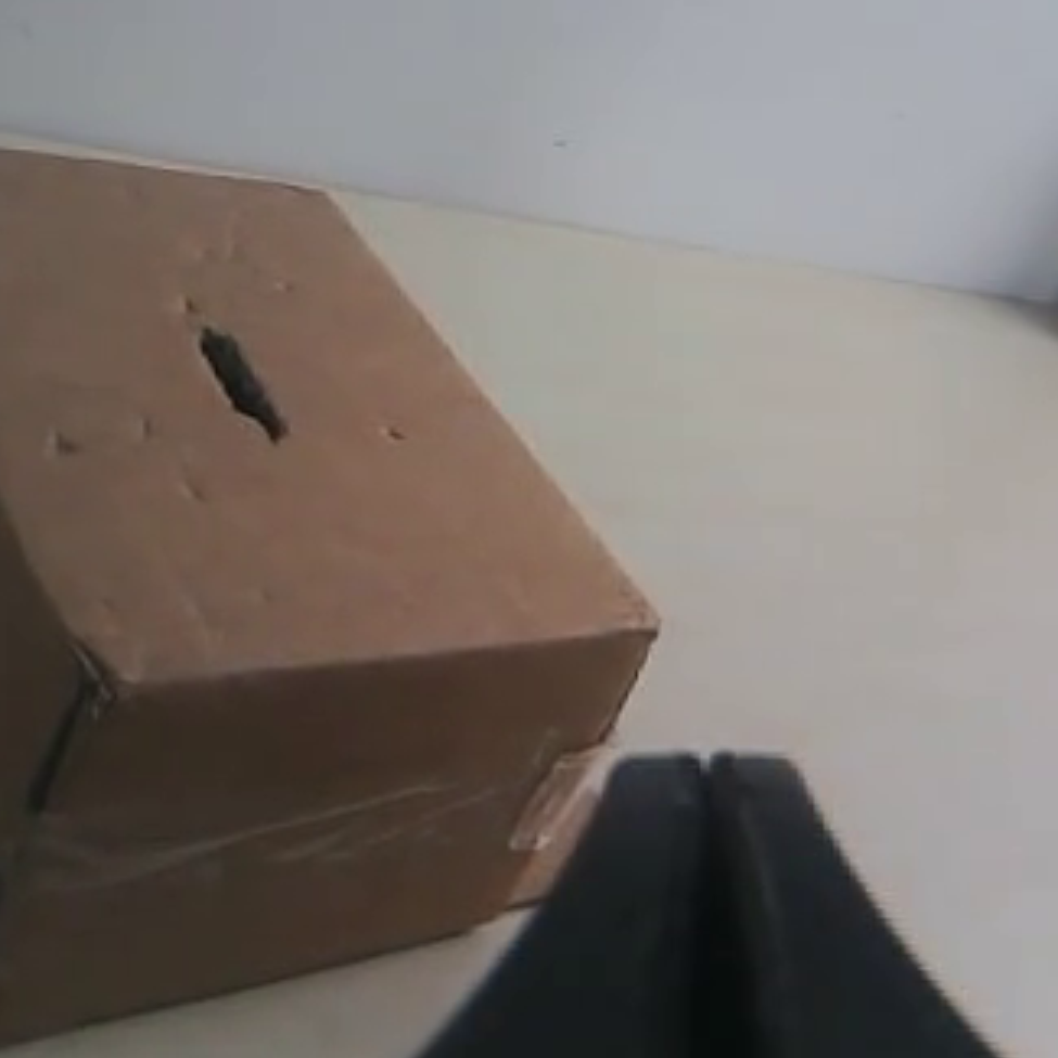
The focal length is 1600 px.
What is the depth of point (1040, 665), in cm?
64.8
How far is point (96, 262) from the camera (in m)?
0.386
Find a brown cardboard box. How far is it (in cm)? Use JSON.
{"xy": [222, 633], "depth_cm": 29.7}
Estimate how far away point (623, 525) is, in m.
0.596
